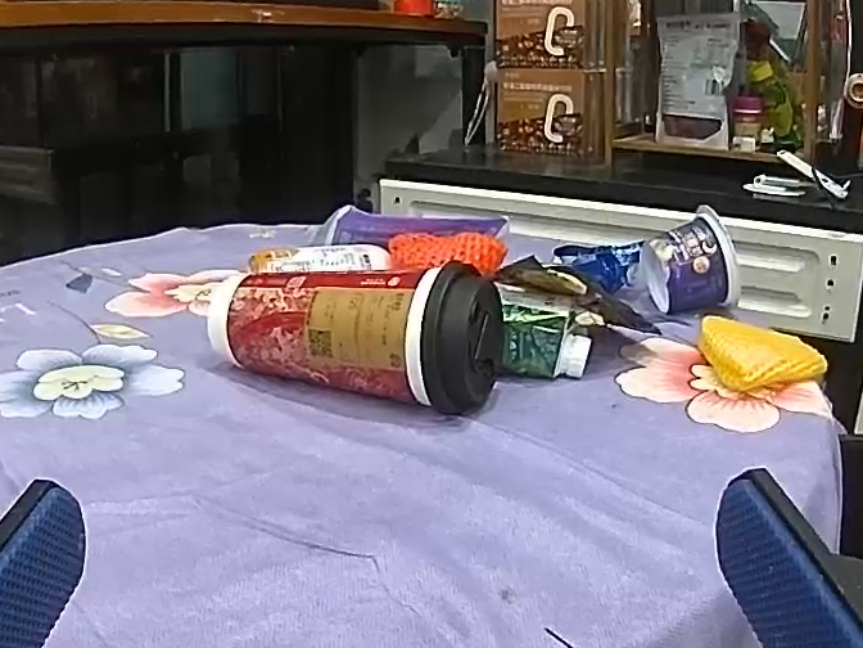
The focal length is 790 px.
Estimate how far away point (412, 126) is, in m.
1.794
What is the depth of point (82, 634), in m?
0.256
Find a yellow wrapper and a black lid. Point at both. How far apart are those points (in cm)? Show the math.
Yellow wrapper: pixel (753, 354), depth ≈ 48.4 cm
Black lid: pixel (468, 340), depth ≈ 42.9 cm
Offset across the image ≈ 19.8 cm
Depth offset = 48.4 - 42.9 = 5.5 cm
Distance = sqrt(offset across the image^2 + depth offset^2) = sqrt(19.8^2 + 5.5^2) = 20.5 cm
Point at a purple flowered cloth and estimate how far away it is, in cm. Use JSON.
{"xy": [271, 592], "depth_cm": 29.1}
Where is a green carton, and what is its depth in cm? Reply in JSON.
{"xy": [541, 347], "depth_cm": 49.6}
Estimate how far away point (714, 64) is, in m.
1.185
